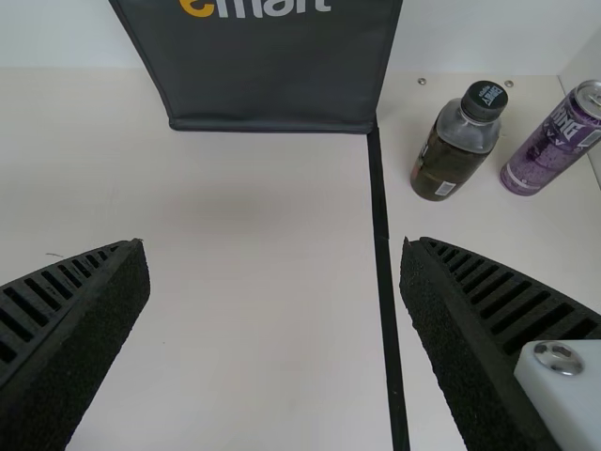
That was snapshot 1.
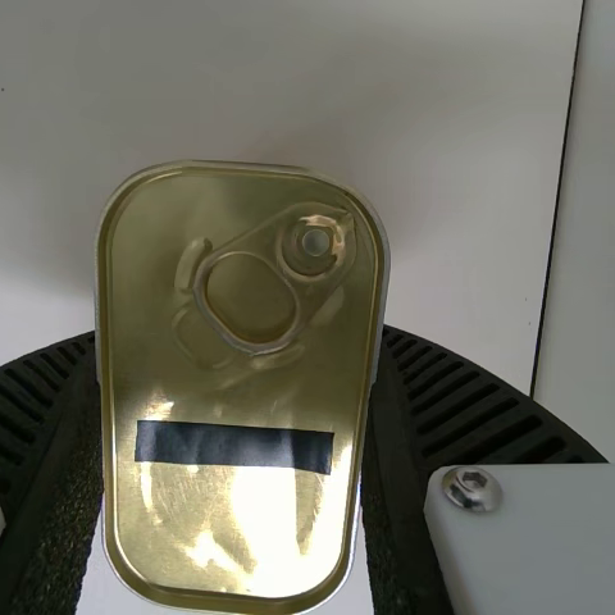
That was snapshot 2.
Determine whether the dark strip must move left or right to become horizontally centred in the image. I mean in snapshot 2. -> right
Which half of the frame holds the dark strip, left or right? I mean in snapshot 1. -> right
